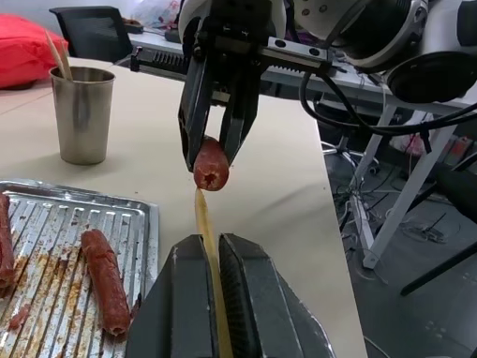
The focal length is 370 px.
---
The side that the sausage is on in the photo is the left.
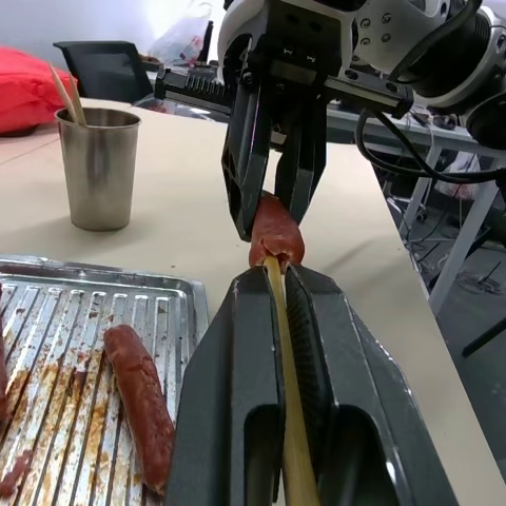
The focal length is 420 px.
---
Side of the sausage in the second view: left.
